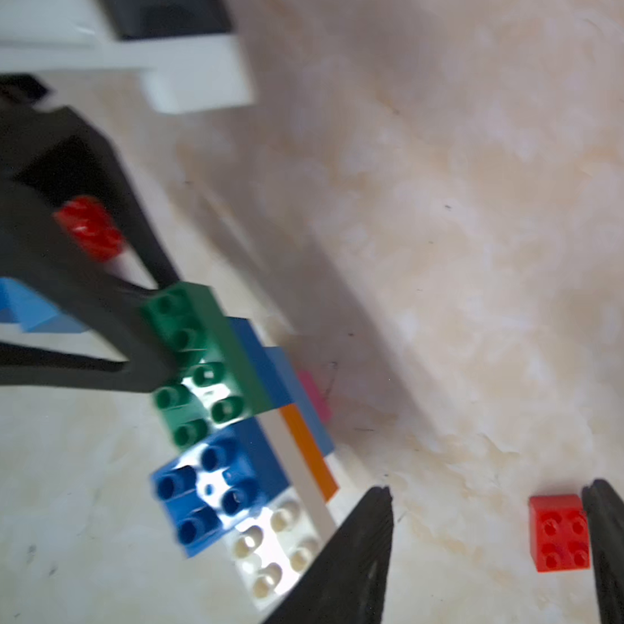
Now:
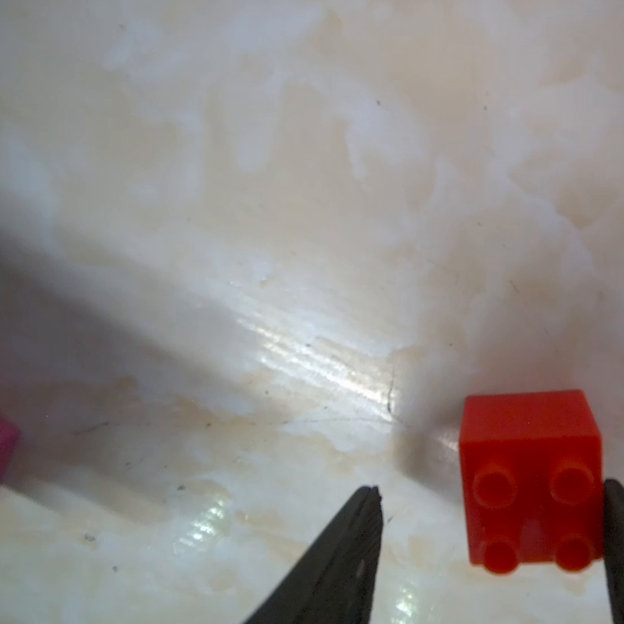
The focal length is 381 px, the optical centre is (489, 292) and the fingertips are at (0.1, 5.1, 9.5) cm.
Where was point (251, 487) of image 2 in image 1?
[419, 488]
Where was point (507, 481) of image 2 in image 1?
[554, 528]
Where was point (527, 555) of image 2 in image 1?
[561, 561]
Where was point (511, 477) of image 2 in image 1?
[556, 527]
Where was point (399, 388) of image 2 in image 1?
[504, 469]
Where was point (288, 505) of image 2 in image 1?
[430, 504]
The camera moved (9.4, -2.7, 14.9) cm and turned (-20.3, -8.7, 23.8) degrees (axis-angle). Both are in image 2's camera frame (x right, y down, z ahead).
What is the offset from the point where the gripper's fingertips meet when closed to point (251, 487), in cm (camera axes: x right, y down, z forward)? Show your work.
Same point in image 1: (419, 488)
Lens distortion: small
Without the rotation = (419, 488) rotated by (20.3, 8.7, -23.8) degrees = (530, 340)
Parallax in x = 530 - 251 = 279 px
Pixels from centre = 530 - 489 = 41 px
Depth = (focal length * move right - pixels from centre * move ahead) / parallax = (381 * 9.4 - 41 * 14.9) / 279 = (3581.4 - 610.9) / 279 = 2970.5 / 279 = 10.6 cm
Right of the camera ~ -6.6 cm
Down from the camera ~ 5.1 cm
From the fingertips = (right, down, depth) - fingertips = (-6.6, 5.1, 10.6) - (0.1, 5.1, 9.5) = (-6.7, 0.0, 1.1) cm
Between the fingers? no
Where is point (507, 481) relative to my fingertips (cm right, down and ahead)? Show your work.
Same point in image 1: (554, 528)
Lens distortion: small, but non-square pixels can throw off triangulation
Depth by eye ~ 8.3 cm
Right of the camera ~ 0.4 cm
Down from the camera ~ 3.9 cm
From the fingertips = (right, down, depth) - fingertips = (0.4, 3.9, 8.3) - (0.1, 5.1, 9.5) = (0.3, -1.2, -1.2) cm
Between the fingers? maybe
